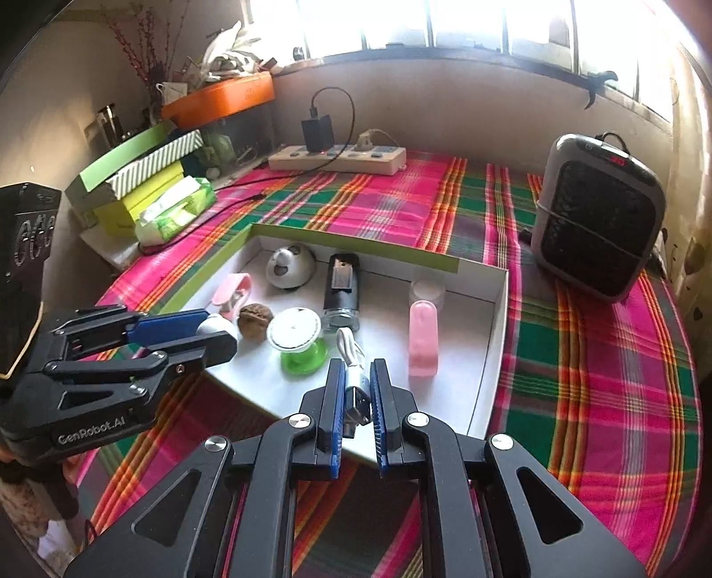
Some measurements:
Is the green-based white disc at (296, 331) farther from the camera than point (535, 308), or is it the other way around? point (535, 308)
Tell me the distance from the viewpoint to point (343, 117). roughly 50 centimeters
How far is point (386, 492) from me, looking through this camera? roughly 12 centimeters
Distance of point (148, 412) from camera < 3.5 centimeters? no
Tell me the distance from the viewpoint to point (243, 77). roughly 39 centimeters
